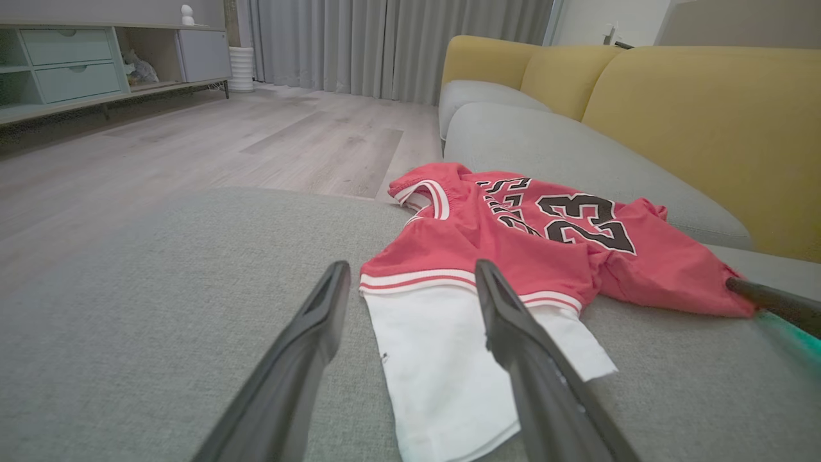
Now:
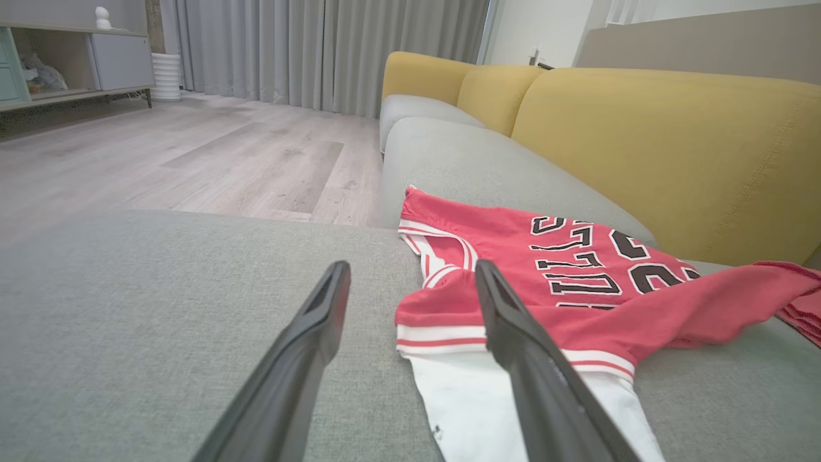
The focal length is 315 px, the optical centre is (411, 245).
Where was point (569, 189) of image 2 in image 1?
[651, 177]
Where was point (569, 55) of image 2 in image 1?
[651, 32]
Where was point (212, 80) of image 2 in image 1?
[281, 71]
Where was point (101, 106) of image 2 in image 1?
[186, 98]
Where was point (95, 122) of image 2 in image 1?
[183, 112]
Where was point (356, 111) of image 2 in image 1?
[414, 98]
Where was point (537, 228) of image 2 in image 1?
moved
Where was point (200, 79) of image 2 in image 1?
[270, 70]
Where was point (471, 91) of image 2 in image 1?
[537, 74]
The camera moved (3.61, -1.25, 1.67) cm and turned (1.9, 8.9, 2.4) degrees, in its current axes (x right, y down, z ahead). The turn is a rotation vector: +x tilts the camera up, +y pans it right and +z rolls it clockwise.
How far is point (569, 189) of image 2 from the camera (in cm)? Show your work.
In image 1: (651, 177)
Lens distortion: small
Without the rotation = (651, 177) rotated by (-1.9, -8.9, -2.4) degrees = (578, 186)
Shift in x = 578 - 569 = 9 px, too small to triangulate
Estimated depth: about 71.8 cm
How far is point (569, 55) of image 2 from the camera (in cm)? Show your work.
In image 1: (651, 32)
Lens distortion: too large to triangulate
Estimated depth: about 162.6 cm
